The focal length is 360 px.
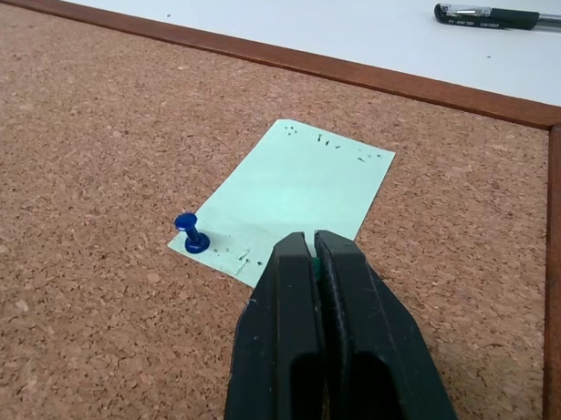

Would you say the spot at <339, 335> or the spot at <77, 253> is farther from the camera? the spot at <77, 253>
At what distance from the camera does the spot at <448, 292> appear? ~100 mm
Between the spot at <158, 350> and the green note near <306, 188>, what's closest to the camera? the spot at <158, 350>
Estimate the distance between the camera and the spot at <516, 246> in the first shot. ~110 mm
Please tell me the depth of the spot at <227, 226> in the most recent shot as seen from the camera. ~115 mm
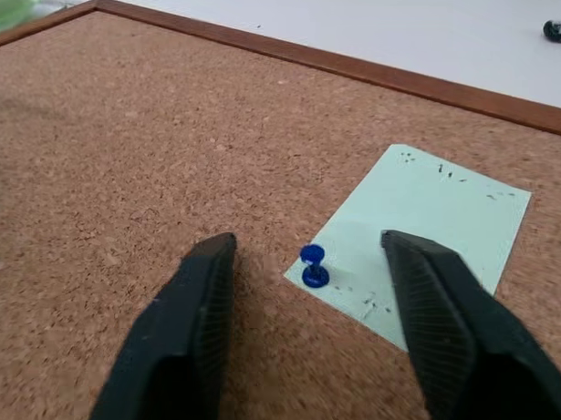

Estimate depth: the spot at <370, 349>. ~89 mm
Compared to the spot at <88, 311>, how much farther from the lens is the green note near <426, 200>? ~24 mm
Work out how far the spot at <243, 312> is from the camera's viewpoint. ~96 mm
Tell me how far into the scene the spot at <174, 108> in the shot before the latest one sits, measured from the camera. ~159 mm
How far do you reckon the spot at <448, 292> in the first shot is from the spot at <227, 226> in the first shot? ~68 mm
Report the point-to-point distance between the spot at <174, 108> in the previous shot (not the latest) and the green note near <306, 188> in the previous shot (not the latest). ~75 mm
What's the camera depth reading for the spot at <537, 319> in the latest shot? ~92 mm
